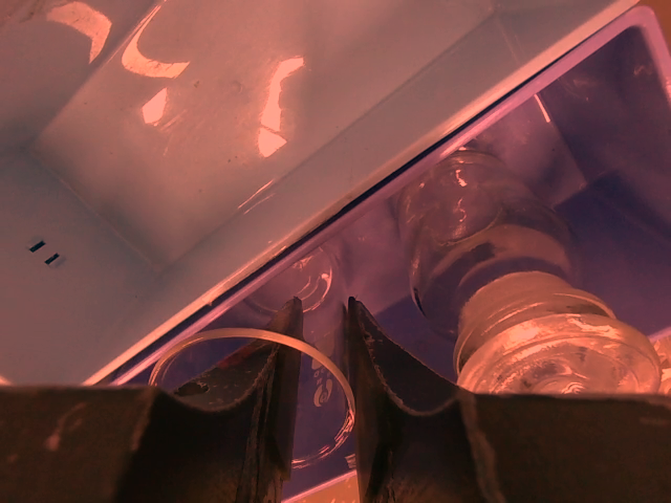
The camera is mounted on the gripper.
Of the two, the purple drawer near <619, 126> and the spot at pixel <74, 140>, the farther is the spot at pixel <74, 140>.
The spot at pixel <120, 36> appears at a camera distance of 5.4 in.
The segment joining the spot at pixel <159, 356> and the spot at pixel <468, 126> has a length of 3.6 in.
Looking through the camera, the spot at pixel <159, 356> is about 4.2 in away.
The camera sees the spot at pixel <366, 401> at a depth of 3.4 in.
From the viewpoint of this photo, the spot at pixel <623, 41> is 3.0 in away.
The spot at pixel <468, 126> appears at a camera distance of 2.9 in.
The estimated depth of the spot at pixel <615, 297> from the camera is 4.3 in.
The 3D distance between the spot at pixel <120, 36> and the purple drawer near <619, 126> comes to 6.0 in.
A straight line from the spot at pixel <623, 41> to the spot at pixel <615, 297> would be 2.5 in long.
